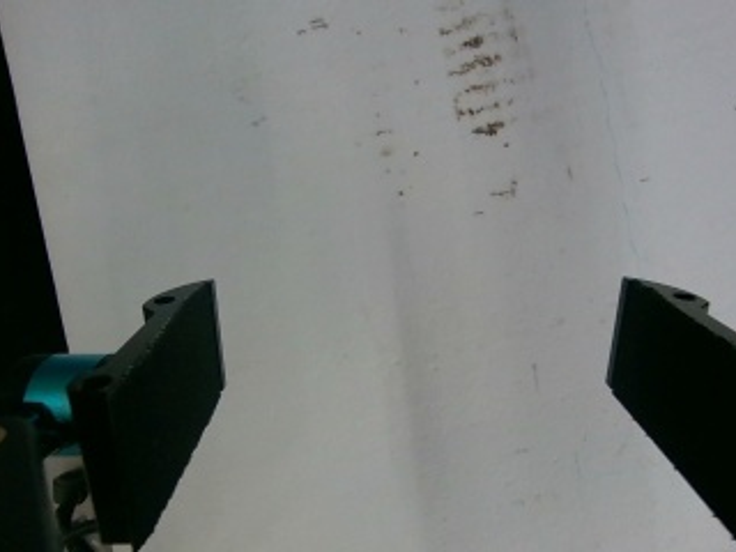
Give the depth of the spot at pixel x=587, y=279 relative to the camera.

26.0cm

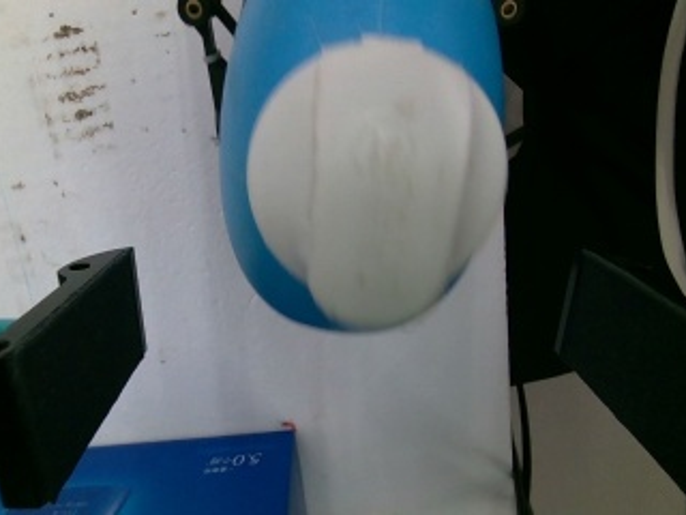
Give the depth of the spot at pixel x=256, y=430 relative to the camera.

30.7cm

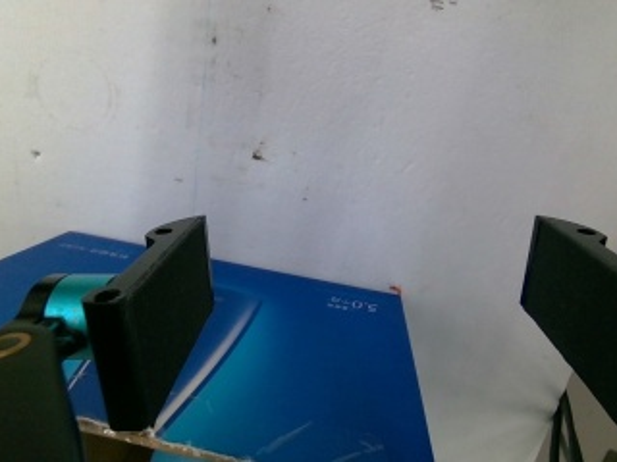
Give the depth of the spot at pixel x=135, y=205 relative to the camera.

30.1cm

